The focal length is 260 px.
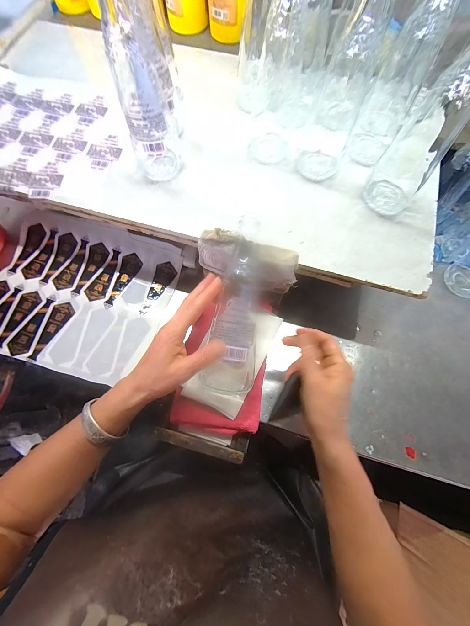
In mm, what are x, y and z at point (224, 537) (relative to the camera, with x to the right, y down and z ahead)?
(-11, 221, 258)

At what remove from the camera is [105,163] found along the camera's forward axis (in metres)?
0.41

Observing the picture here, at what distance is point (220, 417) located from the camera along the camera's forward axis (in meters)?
0.33

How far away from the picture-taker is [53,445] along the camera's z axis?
10.95 inches

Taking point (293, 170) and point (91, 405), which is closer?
point (91, 405)

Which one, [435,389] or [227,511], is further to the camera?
[435,389]

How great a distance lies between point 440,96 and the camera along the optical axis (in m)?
0.31

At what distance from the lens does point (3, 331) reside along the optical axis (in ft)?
1.38

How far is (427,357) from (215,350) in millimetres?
367

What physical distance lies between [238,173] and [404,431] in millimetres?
455

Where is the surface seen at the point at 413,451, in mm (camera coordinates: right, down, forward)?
(250, 195, 367)

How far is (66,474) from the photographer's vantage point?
0.28 meters

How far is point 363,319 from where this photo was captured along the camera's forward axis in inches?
17.55

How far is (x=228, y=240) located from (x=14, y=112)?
1.544ft

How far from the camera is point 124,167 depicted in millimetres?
403

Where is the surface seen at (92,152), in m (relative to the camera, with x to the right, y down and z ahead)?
(-0.226, -0.253, 0.413)

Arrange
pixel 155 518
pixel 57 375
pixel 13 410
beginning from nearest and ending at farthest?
pixel 155 518, pixel 13 410, pixel 57 375

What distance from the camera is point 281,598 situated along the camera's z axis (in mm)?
201

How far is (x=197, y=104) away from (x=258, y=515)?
61.7cm

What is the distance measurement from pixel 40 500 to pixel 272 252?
364 millimetres

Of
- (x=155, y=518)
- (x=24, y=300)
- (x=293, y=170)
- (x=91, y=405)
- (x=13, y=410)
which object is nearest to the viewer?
(x=155, y=518)

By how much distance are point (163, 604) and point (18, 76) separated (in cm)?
79.5

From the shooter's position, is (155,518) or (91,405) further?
(91,405)
